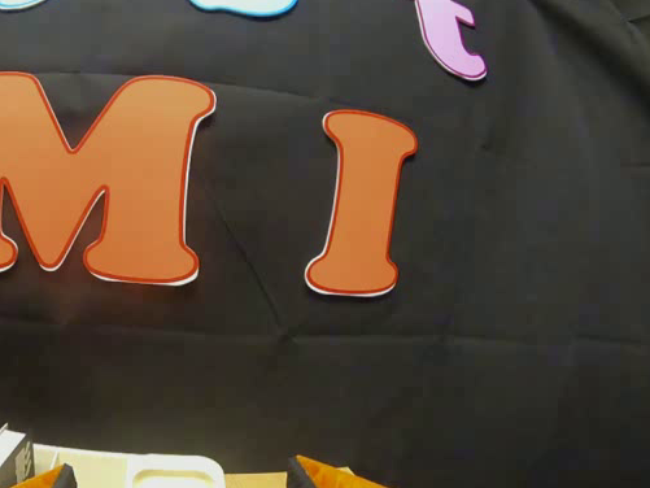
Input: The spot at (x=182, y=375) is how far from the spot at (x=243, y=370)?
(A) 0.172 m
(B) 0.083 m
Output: B
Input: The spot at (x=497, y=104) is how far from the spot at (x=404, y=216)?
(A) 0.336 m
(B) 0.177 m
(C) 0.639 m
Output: A
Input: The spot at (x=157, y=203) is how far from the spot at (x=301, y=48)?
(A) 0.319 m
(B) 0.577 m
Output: A
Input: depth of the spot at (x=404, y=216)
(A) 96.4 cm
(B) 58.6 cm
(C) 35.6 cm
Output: B
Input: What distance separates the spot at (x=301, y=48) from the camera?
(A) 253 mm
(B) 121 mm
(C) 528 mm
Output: C
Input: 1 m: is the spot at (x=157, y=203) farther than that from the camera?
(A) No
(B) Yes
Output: A
